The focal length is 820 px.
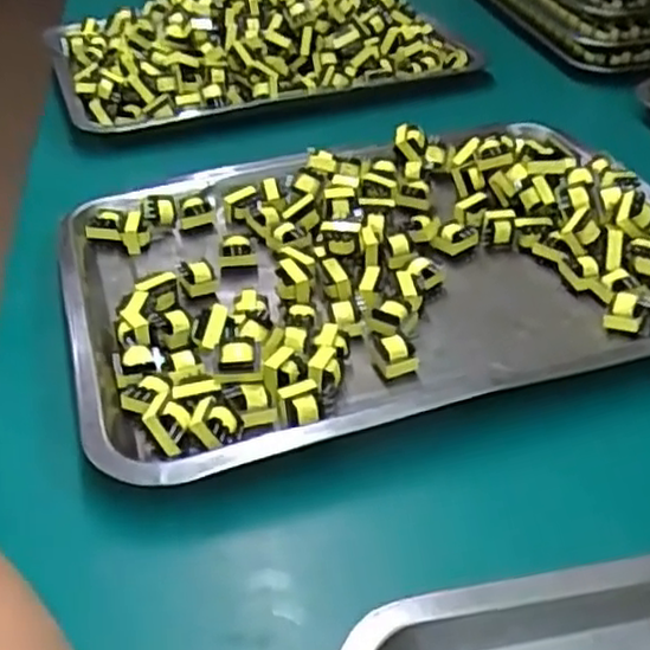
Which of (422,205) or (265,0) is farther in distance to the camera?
(265,0)

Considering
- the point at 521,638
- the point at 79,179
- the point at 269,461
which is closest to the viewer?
the point at 521,638

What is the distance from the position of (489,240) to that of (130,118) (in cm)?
32.6

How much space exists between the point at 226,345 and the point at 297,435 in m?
0.060

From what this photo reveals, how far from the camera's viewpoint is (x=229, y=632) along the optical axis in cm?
33.4

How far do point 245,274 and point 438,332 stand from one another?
135 millimetres

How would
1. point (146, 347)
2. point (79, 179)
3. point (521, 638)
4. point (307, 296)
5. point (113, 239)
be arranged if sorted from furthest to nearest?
point (79, 179)
point (113, 239)
point (307, 296)
point (146, 347)
point (521, 638)

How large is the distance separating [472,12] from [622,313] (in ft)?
2.222

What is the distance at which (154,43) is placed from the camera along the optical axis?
2.372 ft

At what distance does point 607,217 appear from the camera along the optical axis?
51.0 centimetres

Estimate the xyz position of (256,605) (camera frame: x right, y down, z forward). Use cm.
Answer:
(-2.8, 11.6, 34.1)

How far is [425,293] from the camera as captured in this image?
1.635 feet

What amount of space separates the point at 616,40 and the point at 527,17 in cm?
16.2

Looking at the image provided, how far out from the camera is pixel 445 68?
76.8 centimetres

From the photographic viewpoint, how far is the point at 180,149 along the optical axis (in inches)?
27.47

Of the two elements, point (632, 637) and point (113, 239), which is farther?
point (113, 239)

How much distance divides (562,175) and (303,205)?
174 millimetres

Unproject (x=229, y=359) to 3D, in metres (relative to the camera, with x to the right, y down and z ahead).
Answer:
(-0.048, 0.017, 0.408)

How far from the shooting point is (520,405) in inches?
15.72

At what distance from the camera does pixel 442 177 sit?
0.615 meters

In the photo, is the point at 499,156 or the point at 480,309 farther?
the point at 499,156

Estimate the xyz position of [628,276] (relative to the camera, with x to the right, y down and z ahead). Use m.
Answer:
(0.179, -0.029, 0.485)

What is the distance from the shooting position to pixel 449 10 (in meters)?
1.080
